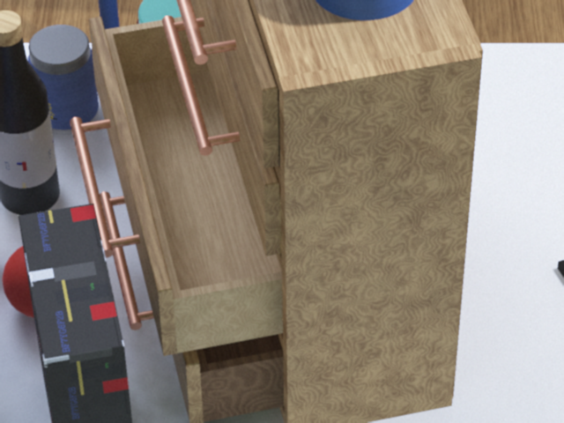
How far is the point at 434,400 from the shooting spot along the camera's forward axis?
6.086 ft

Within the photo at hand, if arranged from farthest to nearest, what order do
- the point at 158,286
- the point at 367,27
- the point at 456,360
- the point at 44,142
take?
the point at 44,142 > the point at 456,360 > the point at 158,286 > the point at 367,27

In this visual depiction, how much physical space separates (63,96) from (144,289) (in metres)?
0.231

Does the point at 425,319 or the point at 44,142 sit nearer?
the point at 425,319

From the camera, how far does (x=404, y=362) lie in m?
1.803

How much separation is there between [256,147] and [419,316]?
0.734 feet

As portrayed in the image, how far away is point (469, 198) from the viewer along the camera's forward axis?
1661 mm

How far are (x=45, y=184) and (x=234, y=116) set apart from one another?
34.5 centimetres

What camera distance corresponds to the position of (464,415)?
6.104 feet

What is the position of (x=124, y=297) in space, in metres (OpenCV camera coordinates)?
(-0.143, 0.078, 1.875)

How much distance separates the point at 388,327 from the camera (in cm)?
176.0

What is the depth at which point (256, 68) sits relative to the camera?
1.564 meters

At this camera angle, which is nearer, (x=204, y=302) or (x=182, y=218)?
(x=204, y=302)

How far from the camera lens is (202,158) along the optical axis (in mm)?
1908

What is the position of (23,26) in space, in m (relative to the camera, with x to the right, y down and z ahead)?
(-0.410, -0.293, 3.270)

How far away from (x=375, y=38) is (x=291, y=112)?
8.8cm

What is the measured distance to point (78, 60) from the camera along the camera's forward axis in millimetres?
2042

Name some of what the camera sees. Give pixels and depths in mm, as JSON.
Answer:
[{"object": "box", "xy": [75, 316], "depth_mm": 1651}]
